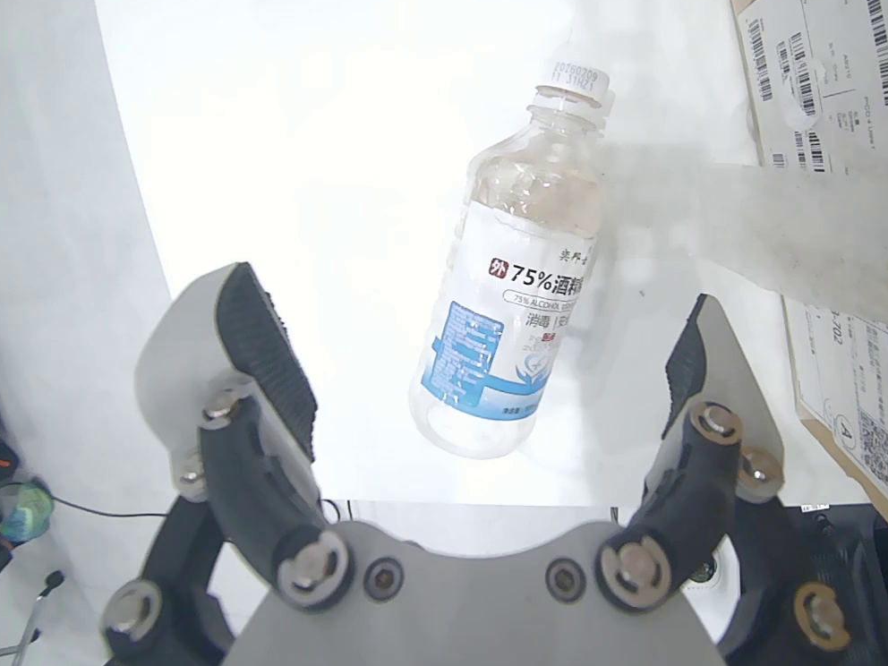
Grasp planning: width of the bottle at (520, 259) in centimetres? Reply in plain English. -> About 5.8 cm.
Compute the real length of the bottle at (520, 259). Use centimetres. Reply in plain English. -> I'd put the bottle at (520, 259) at 17.3 cm.
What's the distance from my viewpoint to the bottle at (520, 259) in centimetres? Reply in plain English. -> Close to 17.0 cm.
